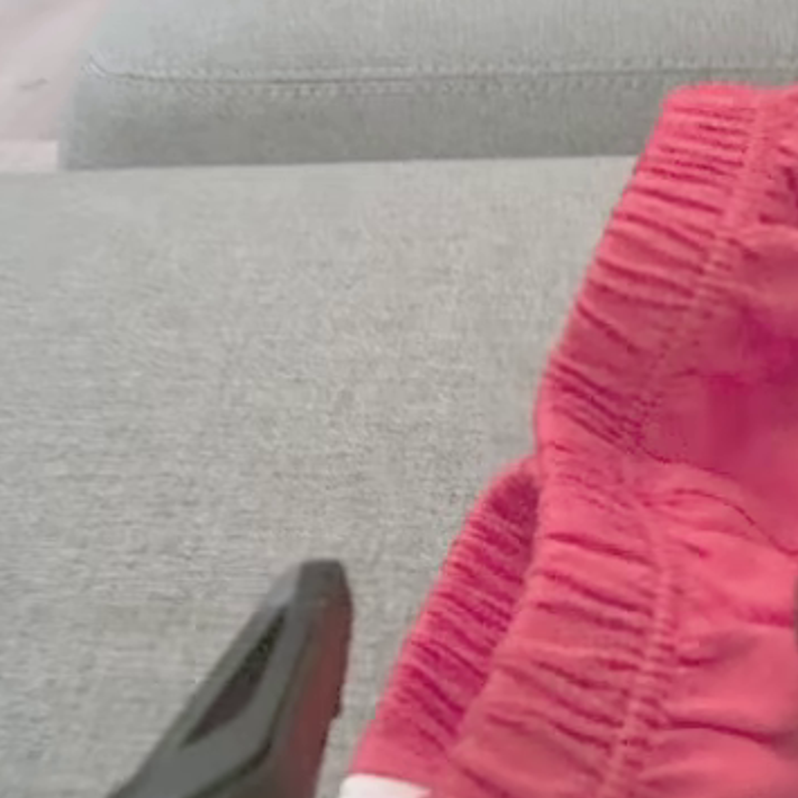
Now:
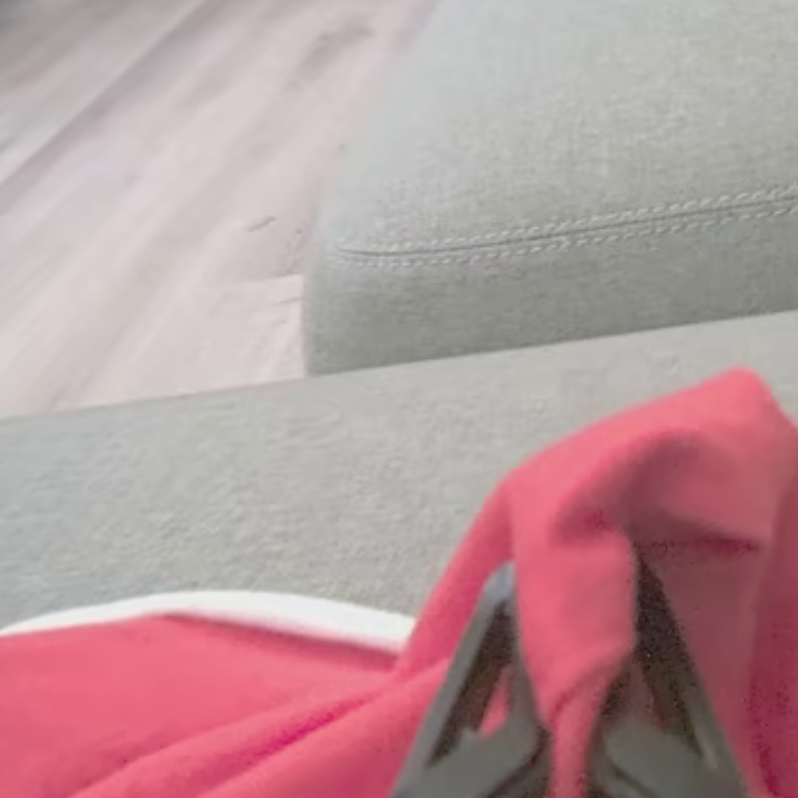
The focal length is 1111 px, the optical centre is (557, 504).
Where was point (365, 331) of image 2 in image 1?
[123, 156]
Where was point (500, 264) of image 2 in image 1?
[267, 103]
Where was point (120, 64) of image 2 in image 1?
out of view
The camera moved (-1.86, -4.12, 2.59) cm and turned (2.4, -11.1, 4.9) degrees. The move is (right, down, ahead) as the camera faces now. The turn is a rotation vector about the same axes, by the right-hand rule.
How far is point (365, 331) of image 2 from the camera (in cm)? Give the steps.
Same point in image 1: (123, 156)
Lens distortion: small
With the camera's turn undone = (123, 156) rotated by (-2.4, 11.1, -4.9) degrees = (336, 251)
Shift in y = 251 - 331 = -80 px
Pixels from centre = 251 - 504 = -253 px
Depth = (focal length · move down - pixels from centre · move ahead) / shift = (1111 · (-4.12) - (-253) · 2.59) / (-80) = (-4577.32 - (-655.27)) / (-80) = -3922.05 / (-80) = 49.0 cm
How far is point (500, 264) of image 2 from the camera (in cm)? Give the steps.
Same point in image 1: (267, 103)
Lens distortion: small
With the camera's turn undone = (267, 103) rotated by (-2.4, 11.1, -4.9) degrees = (461, 183)
Shift in y = 183 - 264 = -81 px
Pixels from centre = 183 - 504 = -321 px
Depth = (focal length · move down - pixels from centre · move ahead) / shift = (1111 · (-4.12) - (-321) · 2.59) / (-81) = (-4577.32 - (-831.39)) / (-81) = -3745.93 / (-81) = 46.2 cm
